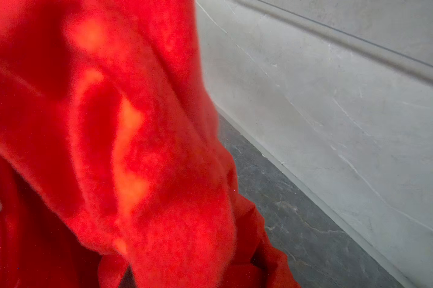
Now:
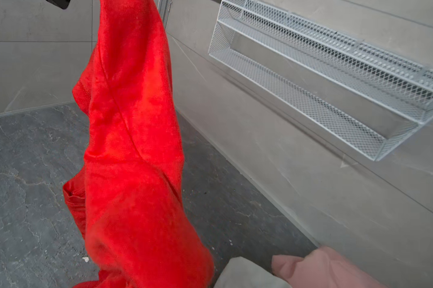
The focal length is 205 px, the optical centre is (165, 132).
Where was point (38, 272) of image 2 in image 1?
out of view
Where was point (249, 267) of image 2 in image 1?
out of view
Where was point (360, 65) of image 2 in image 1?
out of view
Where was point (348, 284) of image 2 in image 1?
out of view
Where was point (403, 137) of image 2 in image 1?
out of view
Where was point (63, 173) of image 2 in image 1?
out of view
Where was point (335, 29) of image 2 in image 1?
out of view
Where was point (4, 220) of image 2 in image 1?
out of view
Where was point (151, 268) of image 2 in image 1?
on the gripper
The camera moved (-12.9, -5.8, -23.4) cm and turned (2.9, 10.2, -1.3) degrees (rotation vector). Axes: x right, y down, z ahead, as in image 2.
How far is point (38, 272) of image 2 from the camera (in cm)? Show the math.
In image 1: out of view, so can't triangulate
Estimated depth ~ 37.5 cm
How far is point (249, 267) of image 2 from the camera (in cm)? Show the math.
In image 1: out of view, so can't triangulate
Estimated depth ~ 40.1 cm
